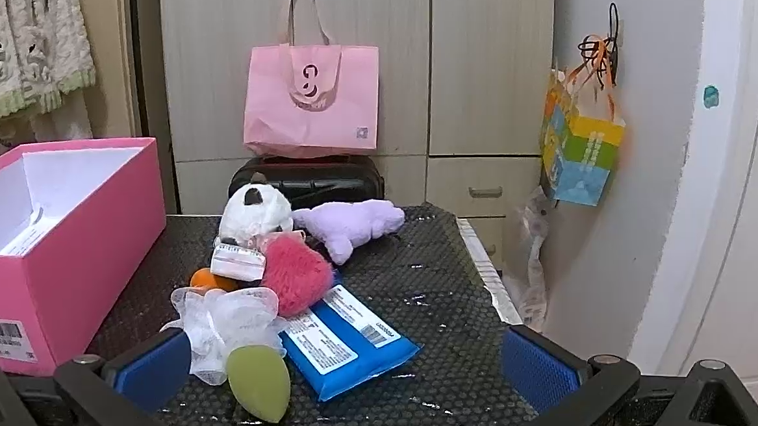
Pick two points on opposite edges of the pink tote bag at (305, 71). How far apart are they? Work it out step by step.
Physical span ≈ 31.4 cm
Edges: (249, 69), (378, 74)
Span in the image = √((378 - 249)² + (74 - 69)²) = 129 px
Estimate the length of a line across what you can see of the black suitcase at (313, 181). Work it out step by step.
Physical span ≈ 36.1 cm
Edges: (230, 183), (383, 181)
Span in the image = √((383 - 230)² + (183 - 181)²) = 153 px
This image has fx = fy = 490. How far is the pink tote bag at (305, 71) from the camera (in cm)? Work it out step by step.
Depth = focal length × physical span / span in the image = 490 × 31.4 / 129 = 119.3 cm
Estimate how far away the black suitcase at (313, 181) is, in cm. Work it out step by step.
Depth = focal length × physical span / span in the image = 490 × 36.1 / 153 = 115.6 cm
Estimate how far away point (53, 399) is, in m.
0.075
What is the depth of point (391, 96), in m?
1.233
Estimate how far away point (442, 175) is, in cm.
133.4
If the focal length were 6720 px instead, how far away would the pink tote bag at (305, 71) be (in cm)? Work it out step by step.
Depth = focal length × physical span / span in the image = 6720 × 31.4 / 129 = 1635.7 cm
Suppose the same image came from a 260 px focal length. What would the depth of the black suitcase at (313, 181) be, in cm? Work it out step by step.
Depth = focal length × physical span / span in the image = 260 × 36.1 / 153 = 61.3 cm
